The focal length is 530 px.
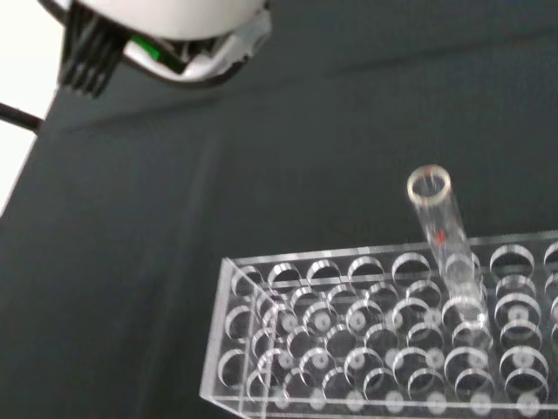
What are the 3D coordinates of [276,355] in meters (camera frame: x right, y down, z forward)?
(-0.003, 0.098, 0.359)

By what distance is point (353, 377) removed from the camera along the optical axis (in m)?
0.333

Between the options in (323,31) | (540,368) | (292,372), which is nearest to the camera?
(540,368)

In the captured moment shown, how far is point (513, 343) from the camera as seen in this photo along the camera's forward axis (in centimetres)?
30.7

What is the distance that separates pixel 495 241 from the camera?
0.335 m

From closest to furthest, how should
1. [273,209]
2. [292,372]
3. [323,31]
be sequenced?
[292,372]
[273,209]
[323,31]

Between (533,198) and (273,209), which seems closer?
(533,198)

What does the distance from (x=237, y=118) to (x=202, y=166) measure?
0.187 ft

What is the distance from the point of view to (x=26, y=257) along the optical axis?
0.520m

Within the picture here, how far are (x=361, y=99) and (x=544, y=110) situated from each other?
0.458ft

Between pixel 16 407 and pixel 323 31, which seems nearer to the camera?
pixel 16 407

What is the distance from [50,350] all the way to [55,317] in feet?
0.098

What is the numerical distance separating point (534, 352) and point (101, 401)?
0.986ft

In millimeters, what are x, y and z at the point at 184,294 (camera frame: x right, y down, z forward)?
(-77, 67, 423)

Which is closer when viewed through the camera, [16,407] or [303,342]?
[303,342]

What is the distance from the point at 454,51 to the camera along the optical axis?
0.434 metres

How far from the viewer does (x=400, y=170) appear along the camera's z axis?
39.9cm

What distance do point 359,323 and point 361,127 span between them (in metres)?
0.167

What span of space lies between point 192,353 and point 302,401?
0.097m

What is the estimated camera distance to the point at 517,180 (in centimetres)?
35.8

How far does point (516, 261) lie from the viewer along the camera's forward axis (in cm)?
32.9

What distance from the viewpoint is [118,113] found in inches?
22.90

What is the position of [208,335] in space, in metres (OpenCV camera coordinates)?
(-0.054, 0.093, 0.394)
